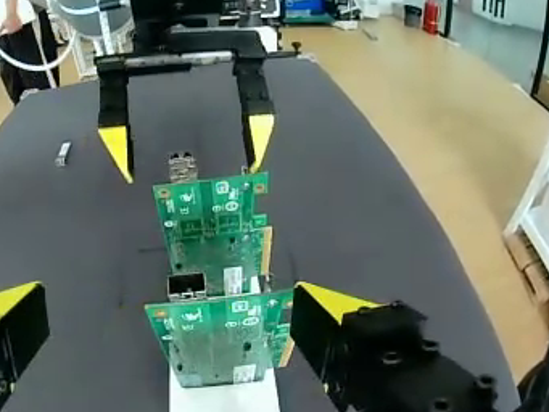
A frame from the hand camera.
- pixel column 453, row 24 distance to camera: 133 in.
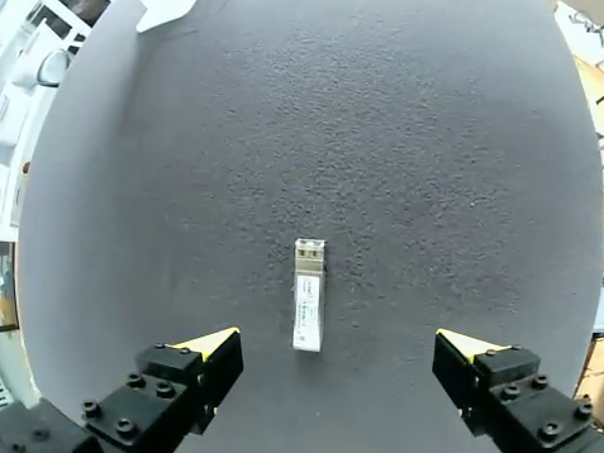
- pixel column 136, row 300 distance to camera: 6 in.
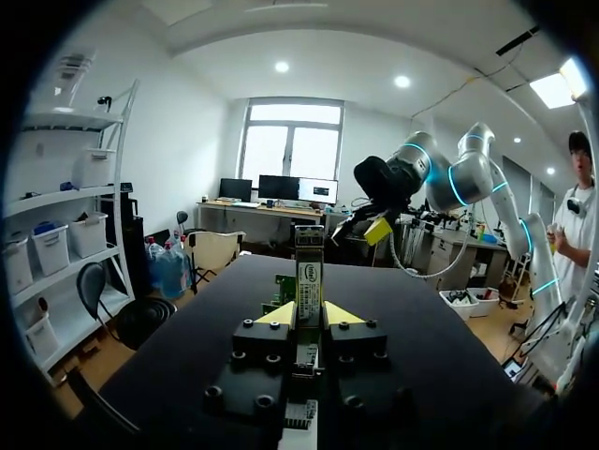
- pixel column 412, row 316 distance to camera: 16 in.
